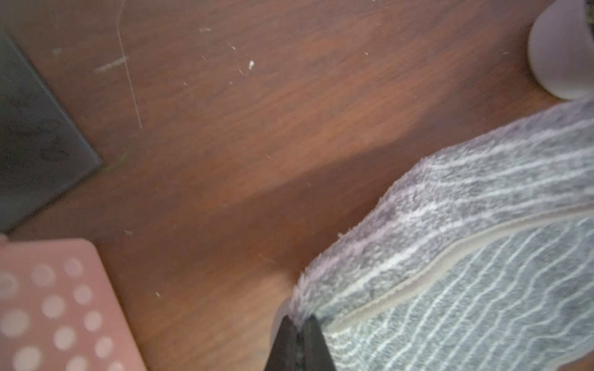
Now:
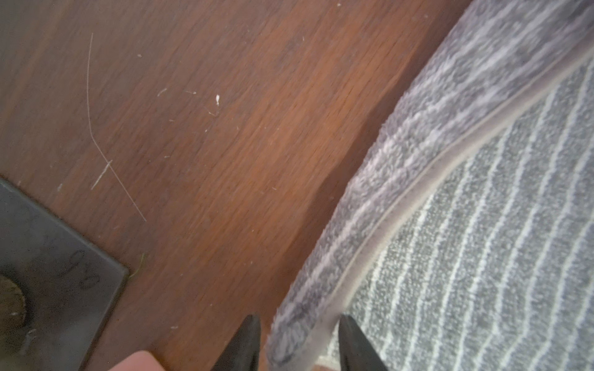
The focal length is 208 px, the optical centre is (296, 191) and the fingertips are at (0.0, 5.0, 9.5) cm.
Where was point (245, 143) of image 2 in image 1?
[259, 110]
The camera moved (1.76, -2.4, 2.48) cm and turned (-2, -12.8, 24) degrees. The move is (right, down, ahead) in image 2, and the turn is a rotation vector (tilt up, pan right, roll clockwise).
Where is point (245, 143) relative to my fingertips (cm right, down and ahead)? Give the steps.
Same point in image 1: (259, 110)
Lens distortion: small, but non-square pixels can throw off triangulation
Depth ~ 13.3 cm
Right of the camera ~ -3.3 cm
Down from the camera ~ -2.9 cm
Offset = (right, down, depth) - fingertips = (-3.3, -2.9, 13.3) - (0.0, 5.0, 9.5) = (-3.3, -7.9, 3.8) cm
Between the fingers? no
